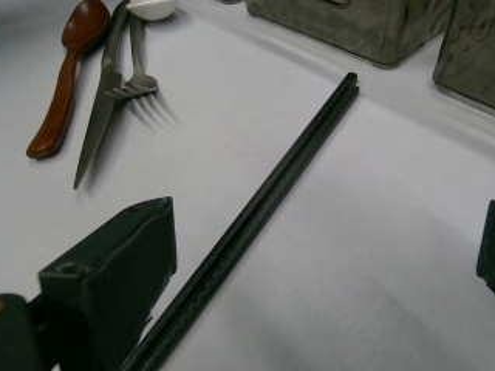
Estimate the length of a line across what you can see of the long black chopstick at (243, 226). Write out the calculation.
True size ≈ 1.1 cm
Opposite edges: (236, 220), (255, 235)
Apparent size = √((255 − 236)² + (235 − 220)²) = 24 px
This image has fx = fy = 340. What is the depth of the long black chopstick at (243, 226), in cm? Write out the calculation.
Distance from the camera = focal length × true size / apparent size = 340 × 1.1 / 24 = 15.6 cm
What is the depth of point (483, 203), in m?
0.146
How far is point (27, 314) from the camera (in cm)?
5.0
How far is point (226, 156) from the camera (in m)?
0.179
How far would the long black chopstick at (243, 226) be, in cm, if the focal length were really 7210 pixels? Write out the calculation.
Distance from the camera = focal length × true size / apparent size = 7210 × 1.1 / 24 = 330.5 cm
